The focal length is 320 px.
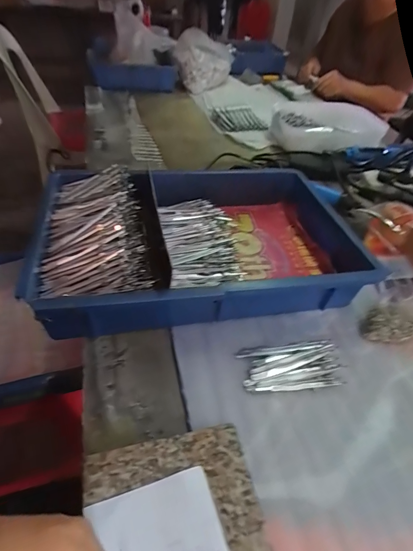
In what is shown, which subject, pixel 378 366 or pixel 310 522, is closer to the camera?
pixel 310 522

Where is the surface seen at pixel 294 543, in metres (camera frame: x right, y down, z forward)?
(0.071, 0.215, 0.255)

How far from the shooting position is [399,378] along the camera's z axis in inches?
14.98

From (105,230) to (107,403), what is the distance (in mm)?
197

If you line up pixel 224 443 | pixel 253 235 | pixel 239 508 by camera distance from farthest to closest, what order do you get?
pixel 253 235 → pixel 224 443 → pixel 239 508

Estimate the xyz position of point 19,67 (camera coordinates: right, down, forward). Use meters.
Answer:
(-0.942, -1.047, 1.597)

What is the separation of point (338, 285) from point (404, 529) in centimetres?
23.8

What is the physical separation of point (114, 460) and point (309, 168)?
0.69 metres

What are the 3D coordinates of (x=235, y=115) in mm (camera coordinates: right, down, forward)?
(85, -461, 917)

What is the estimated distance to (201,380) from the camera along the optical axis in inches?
13.70

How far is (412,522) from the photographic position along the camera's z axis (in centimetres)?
27.7

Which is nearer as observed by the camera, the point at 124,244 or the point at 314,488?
the point at 314,488

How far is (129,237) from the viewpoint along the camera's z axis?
1.258 feet

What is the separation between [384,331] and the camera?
0.41m

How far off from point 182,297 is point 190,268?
112 mm

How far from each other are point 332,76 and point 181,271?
3.331 ft

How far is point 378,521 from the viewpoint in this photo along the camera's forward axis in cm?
27.4

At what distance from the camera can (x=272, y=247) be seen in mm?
533

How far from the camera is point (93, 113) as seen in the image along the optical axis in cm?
94.9

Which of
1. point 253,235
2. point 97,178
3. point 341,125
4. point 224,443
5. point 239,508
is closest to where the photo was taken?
point 239,508

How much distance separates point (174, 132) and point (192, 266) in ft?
1.82

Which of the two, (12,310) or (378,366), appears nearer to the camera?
(378,366)

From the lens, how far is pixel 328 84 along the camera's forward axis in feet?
3.58
